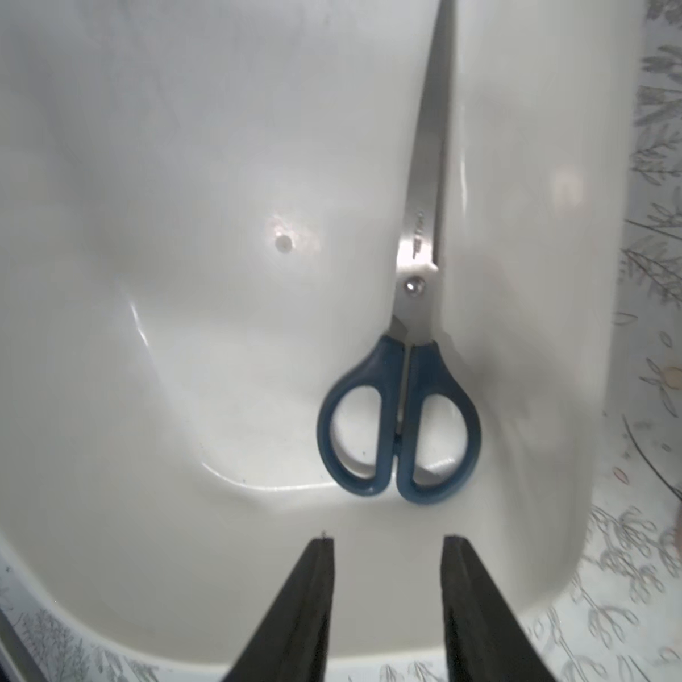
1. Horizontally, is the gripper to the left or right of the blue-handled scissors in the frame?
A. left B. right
A
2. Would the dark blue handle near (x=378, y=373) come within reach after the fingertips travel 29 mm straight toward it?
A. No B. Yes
A
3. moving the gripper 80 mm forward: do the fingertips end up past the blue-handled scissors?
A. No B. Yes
B
